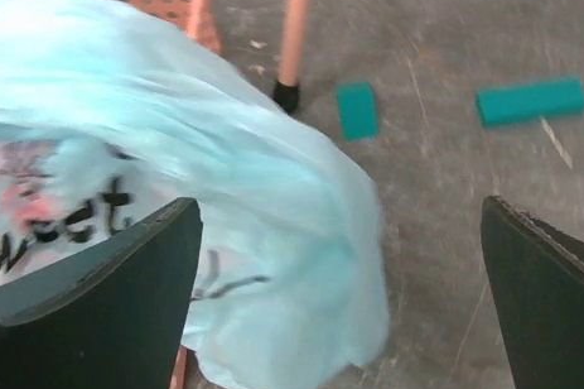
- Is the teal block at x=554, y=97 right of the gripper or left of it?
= right
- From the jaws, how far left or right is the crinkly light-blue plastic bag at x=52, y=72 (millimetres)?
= left by 87
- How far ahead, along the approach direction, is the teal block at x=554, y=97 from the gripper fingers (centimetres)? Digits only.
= 19.1
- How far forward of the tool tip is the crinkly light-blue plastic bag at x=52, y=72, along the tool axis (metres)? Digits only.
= 0.039
